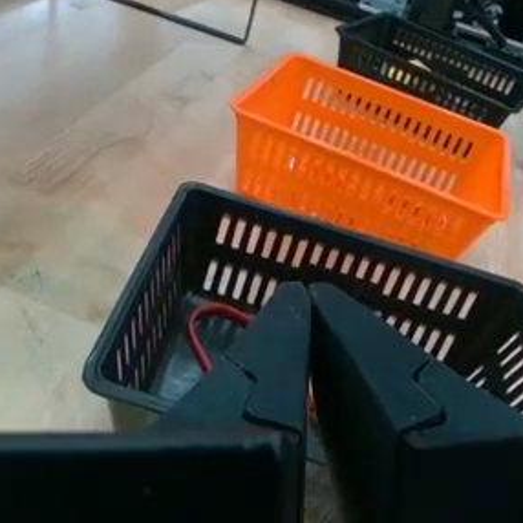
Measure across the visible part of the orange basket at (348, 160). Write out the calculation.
True size ≈ 15.0 cm
Edges: (234, 111), (510, 203)
Size in the image = √((510 - 234)² + (203 - 111)²) = 291 px
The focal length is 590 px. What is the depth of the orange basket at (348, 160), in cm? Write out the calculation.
Depth = focal length · true size / size in the image = 590 · 15.0 / 291 = 30.4 cm
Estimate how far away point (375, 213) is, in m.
0.32
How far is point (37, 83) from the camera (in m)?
0.41
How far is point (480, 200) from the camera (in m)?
0.34
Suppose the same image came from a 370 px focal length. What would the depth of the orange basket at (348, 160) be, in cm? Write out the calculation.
Depth = focal length · true size / size in the image = 370 · 15.0 / 291 = 19.1 cm
